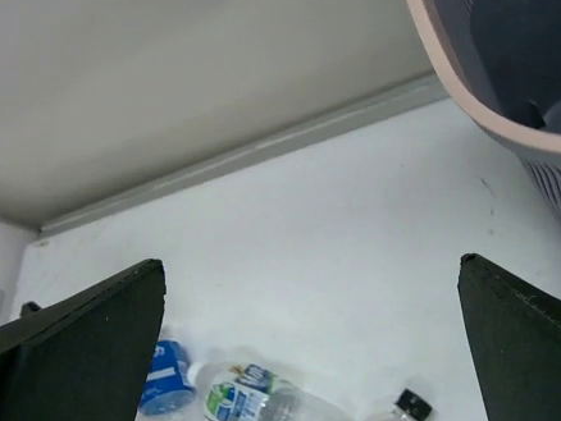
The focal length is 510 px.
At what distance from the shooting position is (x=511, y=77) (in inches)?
15.50

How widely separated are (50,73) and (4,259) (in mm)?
482

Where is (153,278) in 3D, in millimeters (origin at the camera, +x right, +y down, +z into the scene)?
(-35, 19, 143)

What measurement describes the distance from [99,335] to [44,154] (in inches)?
29.64

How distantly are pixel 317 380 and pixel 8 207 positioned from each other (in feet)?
2.298

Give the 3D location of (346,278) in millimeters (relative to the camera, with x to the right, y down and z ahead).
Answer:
(73, 75, 556)

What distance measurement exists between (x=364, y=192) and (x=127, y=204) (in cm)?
42.8

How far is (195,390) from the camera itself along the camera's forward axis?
608 mm

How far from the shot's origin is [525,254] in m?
0.453

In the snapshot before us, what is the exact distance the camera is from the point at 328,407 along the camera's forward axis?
49.4cm

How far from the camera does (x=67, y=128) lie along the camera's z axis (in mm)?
724

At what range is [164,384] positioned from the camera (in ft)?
1.936

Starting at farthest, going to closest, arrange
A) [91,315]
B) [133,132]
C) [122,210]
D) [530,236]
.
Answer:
[122,210]
[133,132]
[530,236]
[91,315]

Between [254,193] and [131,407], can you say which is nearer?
[131,407]

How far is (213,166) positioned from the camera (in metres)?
0.749

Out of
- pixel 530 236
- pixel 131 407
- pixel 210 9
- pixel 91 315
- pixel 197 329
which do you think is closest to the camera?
pixel 91 315

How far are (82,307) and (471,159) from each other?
480mm

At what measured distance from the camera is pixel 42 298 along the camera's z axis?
88.1 cm

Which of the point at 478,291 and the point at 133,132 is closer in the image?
the point at 478,291

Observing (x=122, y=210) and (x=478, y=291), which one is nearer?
(x=478, y=291)

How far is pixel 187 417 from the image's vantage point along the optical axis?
61.8 cm

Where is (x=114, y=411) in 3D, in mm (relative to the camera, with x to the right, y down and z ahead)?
(-37, 45, 118)

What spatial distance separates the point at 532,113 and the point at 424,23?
0.899ft
